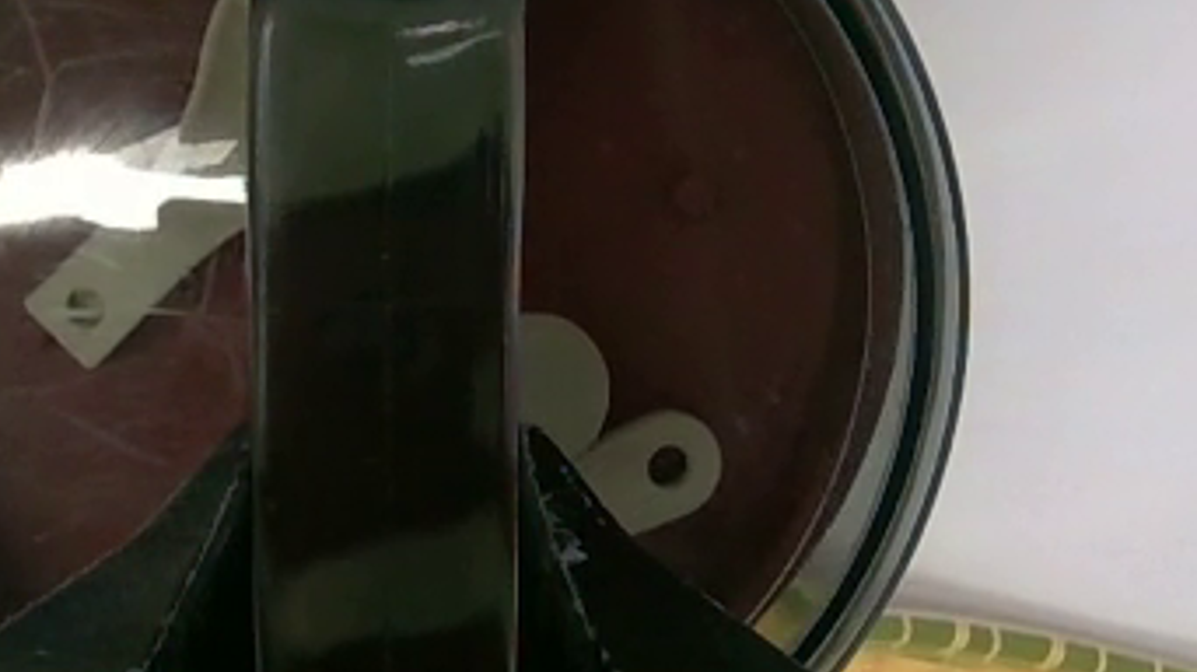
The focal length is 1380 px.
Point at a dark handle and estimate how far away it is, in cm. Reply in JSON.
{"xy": [386, 5], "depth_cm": 11.6}
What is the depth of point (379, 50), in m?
0.116
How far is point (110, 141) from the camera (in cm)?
16.0
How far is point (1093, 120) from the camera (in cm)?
35.3
